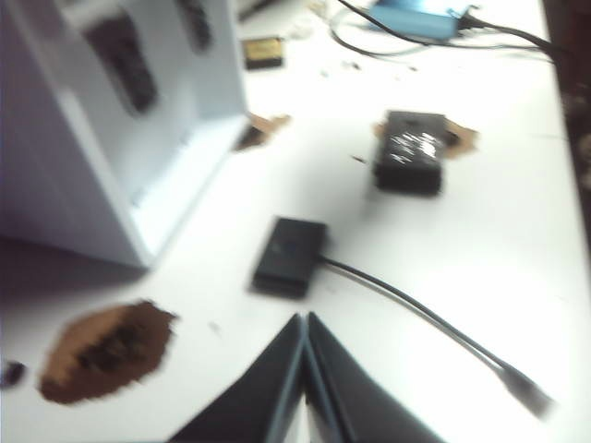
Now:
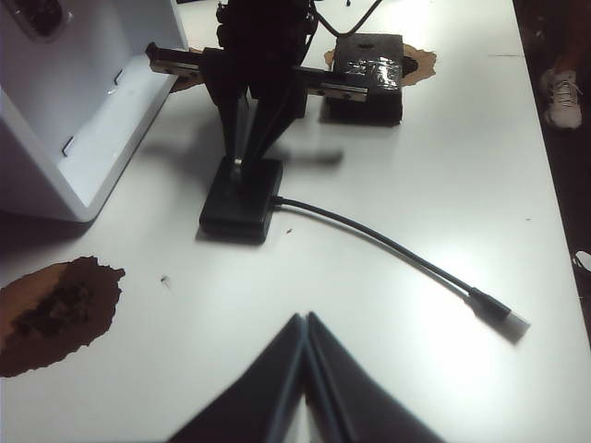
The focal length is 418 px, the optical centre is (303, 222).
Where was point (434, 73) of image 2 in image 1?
[475, 149]
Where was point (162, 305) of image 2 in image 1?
[209, 351]
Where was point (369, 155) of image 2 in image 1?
[409, 223]
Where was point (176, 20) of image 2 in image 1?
[242, 92]
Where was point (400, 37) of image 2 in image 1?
[443, 116]
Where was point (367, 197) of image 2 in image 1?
[406, 263]
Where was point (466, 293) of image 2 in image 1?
[499, 368]
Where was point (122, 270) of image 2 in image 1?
[177, 315]
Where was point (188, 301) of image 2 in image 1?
[233, 349]
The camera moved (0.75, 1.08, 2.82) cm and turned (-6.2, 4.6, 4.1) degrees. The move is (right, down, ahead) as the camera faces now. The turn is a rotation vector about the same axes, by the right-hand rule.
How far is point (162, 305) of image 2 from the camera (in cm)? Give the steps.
Same point in image 1: (209, 351)
Lens distortion: small
Corrected for the turn = (209, 351) rotated by (6.2, -4.6, -4.1) degrees = (184, 312)
Disparity in x = 184 - 162 = 22 px
Pixels from centre = 184 - 303 = -119 px
Depth = (focal length × move right - pixels from centre × move ahead) / disparity = (418 × 0.75 - (-119) × 2.82) / 22 = (313.5 - (-335.58)) / 22 = 649.08 / 22 = 29.5 cm
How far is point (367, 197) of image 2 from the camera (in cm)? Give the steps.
Same point in image 1: (406, 263)
Lens distortion: small
Corrected for the turn = (406, 263) rotated by (6.2, -4.6, -4.1) degrees = (372, 211)
Disparity in y = 211 - 197 = 14 px
Pixels from centre = 211 - 222 = -11 px
Depth = (focal length × move down - pixels from centre × move ahead) / disparity = (418 × 1.08 - (-11) × 2.82) / 14 = (451.44 - (-31.02)) / 14 = 482.46 / 14 = 34.5 cm
